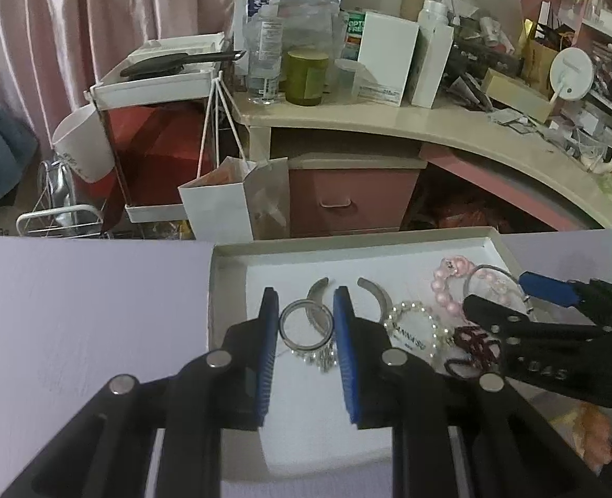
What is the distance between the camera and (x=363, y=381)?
76 millimetres

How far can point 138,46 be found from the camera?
650 mm

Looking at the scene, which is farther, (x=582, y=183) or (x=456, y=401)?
(x=582, y=183)

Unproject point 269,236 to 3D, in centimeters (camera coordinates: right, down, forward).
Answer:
(-7.4, -2.6, 64.8)

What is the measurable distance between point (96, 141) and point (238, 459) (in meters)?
0.47

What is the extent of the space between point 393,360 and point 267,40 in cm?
53.1

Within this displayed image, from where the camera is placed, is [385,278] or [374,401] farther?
[385,278]

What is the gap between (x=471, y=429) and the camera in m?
0.06

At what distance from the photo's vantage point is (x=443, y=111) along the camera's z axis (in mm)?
639

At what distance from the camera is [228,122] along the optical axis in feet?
1.61

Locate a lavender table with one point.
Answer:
[46,322]

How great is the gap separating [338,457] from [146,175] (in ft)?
1.77

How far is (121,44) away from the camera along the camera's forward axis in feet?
2.03

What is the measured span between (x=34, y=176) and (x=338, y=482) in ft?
3.65

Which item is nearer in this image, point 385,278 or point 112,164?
point 385,278

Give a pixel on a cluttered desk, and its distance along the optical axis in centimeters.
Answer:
[465, 128], 59.5 centimeters

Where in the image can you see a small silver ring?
(306,347)

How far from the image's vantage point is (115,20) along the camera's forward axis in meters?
0.56

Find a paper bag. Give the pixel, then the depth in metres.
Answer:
[234, 201], 0.508 metres

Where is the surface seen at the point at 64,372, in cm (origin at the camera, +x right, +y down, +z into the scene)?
(-19.4, 10.5, 19.2)

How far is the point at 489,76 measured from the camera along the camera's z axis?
2.205ft

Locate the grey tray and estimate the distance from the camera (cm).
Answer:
(217, 291), 25.5 cm
